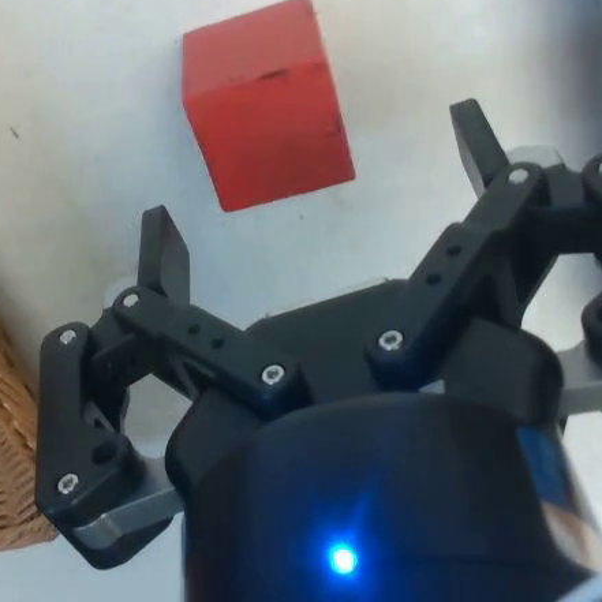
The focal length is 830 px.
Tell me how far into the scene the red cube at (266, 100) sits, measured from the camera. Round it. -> 27 centimetres from the camera.
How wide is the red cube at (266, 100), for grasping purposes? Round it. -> The red cube at (266, 100): about 5 centimetres.
